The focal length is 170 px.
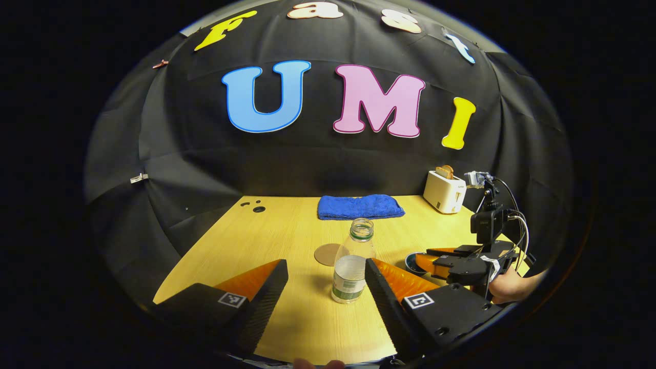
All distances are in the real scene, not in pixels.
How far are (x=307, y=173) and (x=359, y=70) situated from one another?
505mm

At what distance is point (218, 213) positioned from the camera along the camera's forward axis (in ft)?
2.124

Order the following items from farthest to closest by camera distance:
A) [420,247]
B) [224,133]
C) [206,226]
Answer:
[206,226] > [224,133] > [420,247]

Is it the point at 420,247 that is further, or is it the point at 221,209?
the point at 221,209

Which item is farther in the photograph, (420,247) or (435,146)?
(435,146)

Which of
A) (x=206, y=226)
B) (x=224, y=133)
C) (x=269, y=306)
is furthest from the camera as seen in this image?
(x=206, y=226)

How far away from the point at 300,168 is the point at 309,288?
19.11 inches

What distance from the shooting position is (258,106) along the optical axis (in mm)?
479

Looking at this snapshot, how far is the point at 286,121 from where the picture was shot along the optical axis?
0.521 meters

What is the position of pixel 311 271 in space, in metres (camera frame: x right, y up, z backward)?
(-0.047, -0.226, -0.348)

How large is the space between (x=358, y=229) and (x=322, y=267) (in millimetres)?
238

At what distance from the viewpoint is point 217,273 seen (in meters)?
0.286

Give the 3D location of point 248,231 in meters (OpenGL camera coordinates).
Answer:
(-0.272, -0.165, -0.481)

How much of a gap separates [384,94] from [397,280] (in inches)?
25.01

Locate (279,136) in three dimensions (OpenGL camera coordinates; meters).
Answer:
(-0.190, 0.211, -0.557)

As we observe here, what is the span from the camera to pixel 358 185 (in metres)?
0.705

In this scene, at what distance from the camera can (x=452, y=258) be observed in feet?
0.707

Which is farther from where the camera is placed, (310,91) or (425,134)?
(425,134)

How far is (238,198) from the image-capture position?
0.679 meters

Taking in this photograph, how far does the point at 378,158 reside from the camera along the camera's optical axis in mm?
643

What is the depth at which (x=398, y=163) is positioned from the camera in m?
0.664

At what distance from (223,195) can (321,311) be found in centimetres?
66.4

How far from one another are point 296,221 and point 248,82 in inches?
23.88
